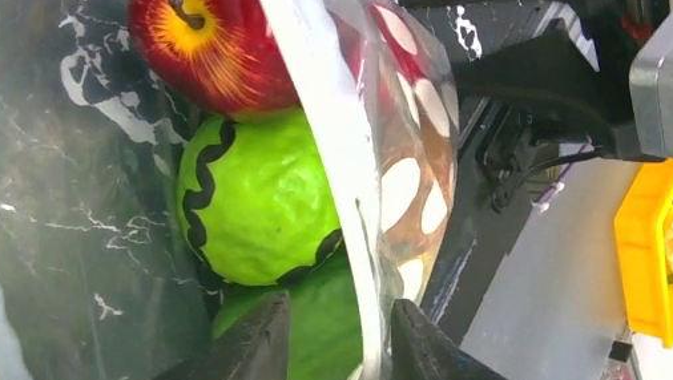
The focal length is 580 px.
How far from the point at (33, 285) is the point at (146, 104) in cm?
9.1
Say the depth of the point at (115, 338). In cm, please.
25.7
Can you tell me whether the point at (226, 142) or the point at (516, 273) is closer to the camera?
point at (226, 142)
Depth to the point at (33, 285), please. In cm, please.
23.0
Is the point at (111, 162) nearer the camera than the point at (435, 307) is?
Yes.
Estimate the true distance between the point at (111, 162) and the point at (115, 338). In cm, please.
7.9
